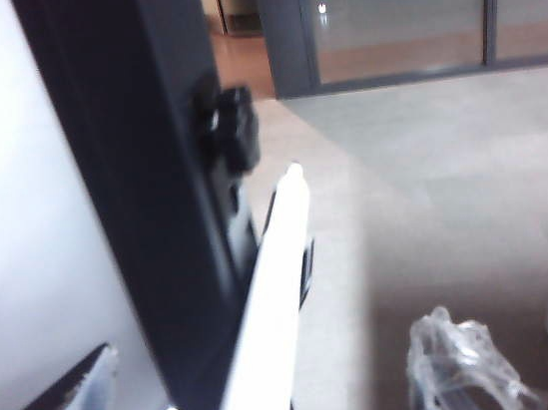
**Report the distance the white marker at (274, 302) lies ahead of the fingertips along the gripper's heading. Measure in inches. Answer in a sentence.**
The along-axis distance from the fingertips to the white marker at (274, 302) works out to 1.0 inches.

